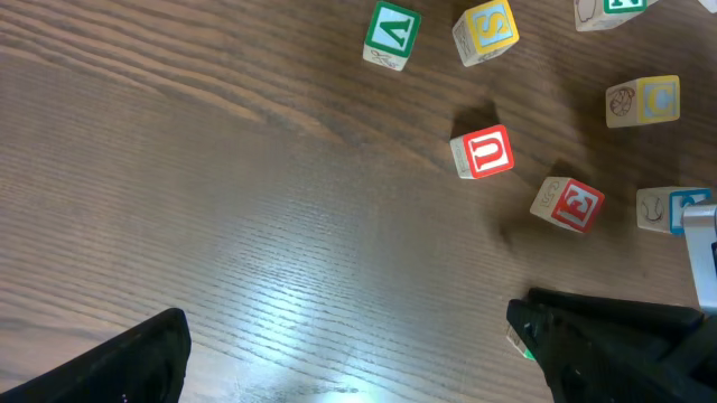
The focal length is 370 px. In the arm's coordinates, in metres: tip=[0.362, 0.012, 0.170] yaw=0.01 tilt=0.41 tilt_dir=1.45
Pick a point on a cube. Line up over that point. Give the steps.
Cube: at (486, 35)
Where the gripper would land: (347, 234)
Offset right in the image ≈ 0.089 m
Offset up in the image ≈ 0.135 m
Image right, in the arm's axes = (cos(yaw), sin(yaw)) = (cos(0.01), sin(0.01)) = (1.000, 0.010)
Image up, in the arm's axes = (-sin(yaw), cos(yaw)) = (-0.010, 1.000)
Move = offset right × image right + offset up × image up = 0.089 × (1.000, 0.010) + 0.135 × (-0.010, 1.000) = (0.088, 0.136) m
Target = tip + move = (0.362, 0.012) + (0.088, 0.136) = (0.450, 0.148) m
Length of the move = √(0.088² + 0.136²) = 0.162 m
Lined up before the move (within 0.02 m)? 0.162 ≥ 0.02, so no
